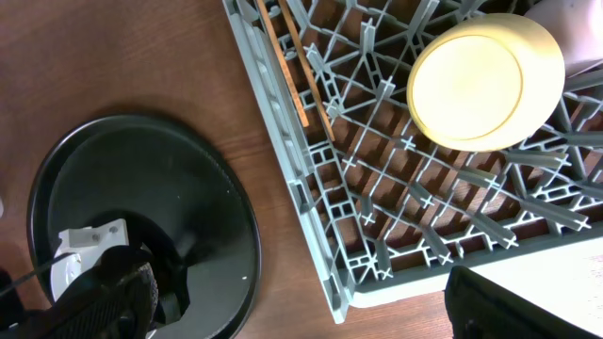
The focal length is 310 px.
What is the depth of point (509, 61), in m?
0.22
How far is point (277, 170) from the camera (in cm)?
38.4
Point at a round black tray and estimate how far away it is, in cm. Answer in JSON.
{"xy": [133, 169], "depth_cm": 42.2}
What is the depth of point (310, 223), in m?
0.28
